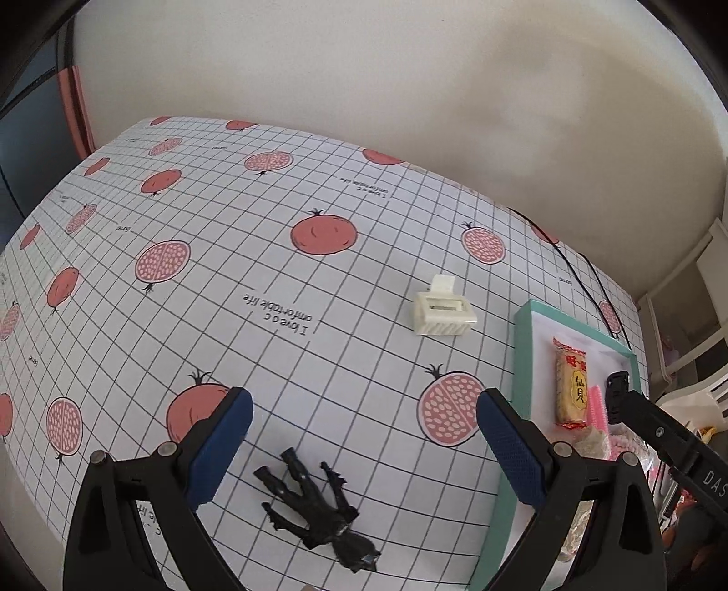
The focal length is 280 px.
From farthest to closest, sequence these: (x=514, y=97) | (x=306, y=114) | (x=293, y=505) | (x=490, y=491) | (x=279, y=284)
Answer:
1. (x=306, y=114)
2. (x=514, y=97)
3. (x=279, y=284)
4. (x=490, y=491)
5. (x=293, y=505)

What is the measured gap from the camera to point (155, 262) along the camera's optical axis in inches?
9.40

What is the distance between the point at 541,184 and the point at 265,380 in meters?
0.518

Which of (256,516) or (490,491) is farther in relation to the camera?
(490,491)

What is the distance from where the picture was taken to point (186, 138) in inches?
14.86

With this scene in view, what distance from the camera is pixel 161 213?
0.275 meters

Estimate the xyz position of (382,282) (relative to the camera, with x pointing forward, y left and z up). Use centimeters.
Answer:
(27.0, -1.9, 2.9)

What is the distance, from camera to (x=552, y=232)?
44.3 cm

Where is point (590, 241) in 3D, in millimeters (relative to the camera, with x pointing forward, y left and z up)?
(408, -455, 144)

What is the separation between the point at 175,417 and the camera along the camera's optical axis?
0.175 meters

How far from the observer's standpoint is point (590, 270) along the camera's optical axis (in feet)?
1.183

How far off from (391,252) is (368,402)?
6.24 inches

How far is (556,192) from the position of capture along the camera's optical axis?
38.3 cm

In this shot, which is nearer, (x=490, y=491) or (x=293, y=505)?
(x=293, y=505)

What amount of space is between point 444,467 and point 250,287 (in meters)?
0.229

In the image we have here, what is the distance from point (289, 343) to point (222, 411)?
14.0 cm

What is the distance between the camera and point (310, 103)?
1.396ft

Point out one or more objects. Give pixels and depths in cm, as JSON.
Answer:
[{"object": "table", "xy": [319, 282], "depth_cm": 25.9}]
